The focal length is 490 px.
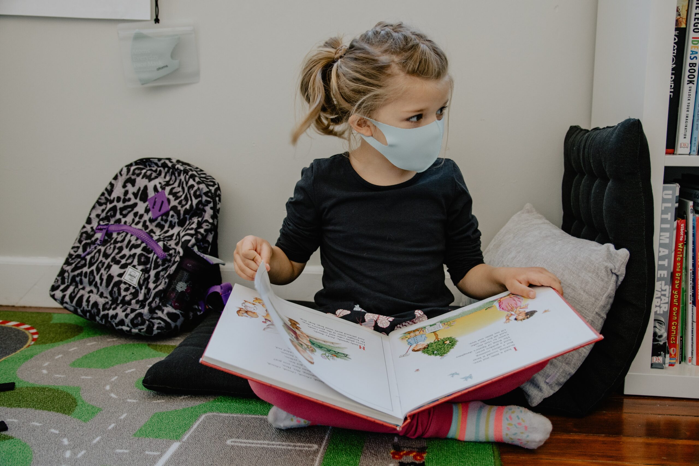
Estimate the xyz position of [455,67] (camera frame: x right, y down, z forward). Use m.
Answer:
(0.26, -0.40, 1.20)

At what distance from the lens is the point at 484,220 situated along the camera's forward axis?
1.28 metres

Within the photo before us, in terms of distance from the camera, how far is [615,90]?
1.01 m

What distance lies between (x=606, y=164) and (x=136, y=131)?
116cm

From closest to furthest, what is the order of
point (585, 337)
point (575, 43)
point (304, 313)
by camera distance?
point (585, 337)
point (304, 313)
point (575, 43)

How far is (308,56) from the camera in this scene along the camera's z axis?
106 centimetres

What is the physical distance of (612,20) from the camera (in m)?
1.03

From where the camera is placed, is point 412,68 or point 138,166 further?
point 138,166

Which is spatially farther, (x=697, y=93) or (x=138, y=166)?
(x=138, y=166)

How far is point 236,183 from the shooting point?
1353 mm

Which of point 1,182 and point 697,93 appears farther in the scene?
point 1,182

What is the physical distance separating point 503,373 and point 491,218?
2.35 feet

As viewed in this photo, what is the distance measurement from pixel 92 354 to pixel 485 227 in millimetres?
994

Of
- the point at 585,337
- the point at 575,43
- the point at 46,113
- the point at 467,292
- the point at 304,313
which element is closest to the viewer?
the point at 585,337

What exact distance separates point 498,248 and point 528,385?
0.34m

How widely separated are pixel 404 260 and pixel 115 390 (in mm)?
602

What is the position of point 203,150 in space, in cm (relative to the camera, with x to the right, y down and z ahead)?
(-40, -23, 134)

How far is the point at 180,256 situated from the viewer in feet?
3.91

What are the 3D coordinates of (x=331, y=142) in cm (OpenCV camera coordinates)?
(-5, -23, 128)

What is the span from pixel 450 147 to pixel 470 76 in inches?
6.8

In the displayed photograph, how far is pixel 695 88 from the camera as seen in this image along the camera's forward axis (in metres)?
0.89

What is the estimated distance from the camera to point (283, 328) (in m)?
0.59

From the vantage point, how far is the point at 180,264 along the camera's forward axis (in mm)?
1195
